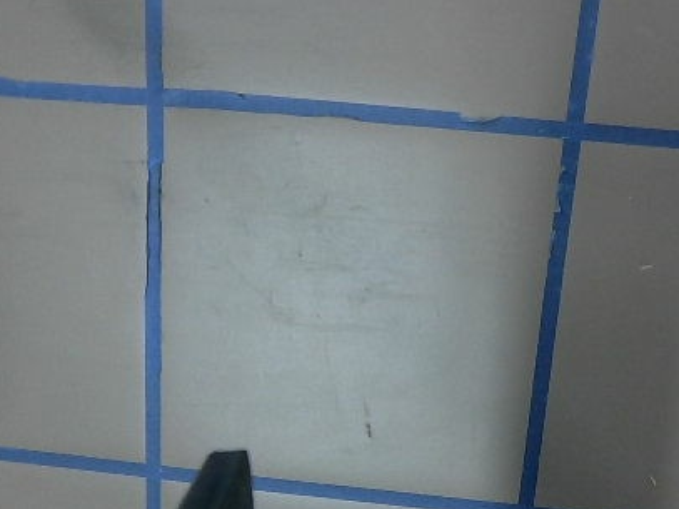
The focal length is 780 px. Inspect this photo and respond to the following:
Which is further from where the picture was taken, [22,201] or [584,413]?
[22,201]

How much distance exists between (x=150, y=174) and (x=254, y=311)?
100 mm

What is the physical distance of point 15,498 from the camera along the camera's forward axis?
0.537 meters

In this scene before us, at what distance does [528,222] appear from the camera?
43.8 centimetres

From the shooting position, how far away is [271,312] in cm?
47.8

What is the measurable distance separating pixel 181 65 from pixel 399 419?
0.243 metres

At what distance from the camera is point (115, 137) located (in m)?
0.472

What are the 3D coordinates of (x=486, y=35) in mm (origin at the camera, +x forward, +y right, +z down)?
(422, 80, -119)

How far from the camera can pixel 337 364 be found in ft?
1.565

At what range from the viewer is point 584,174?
42.7 centimetres

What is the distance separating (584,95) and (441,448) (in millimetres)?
226

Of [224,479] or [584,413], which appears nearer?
[224,479]

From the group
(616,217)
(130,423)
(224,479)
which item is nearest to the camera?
(224,479)

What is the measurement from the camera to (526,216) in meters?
0.438

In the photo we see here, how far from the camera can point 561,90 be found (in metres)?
0.420

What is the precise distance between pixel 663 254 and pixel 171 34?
304mm

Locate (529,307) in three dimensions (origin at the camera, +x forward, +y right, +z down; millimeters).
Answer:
(448, 111, 31)

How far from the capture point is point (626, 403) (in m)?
0.449

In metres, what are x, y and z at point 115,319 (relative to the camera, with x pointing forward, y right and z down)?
(0.497, -0.136, 0.040)

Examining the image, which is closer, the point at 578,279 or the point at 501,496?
the point at 578,279

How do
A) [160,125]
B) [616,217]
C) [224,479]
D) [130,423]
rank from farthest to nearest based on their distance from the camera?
[130,423] → [160,125] → [616,217] → [224,479]

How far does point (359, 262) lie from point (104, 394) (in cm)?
18.5

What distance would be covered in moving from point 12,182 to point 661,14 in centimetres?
38.3
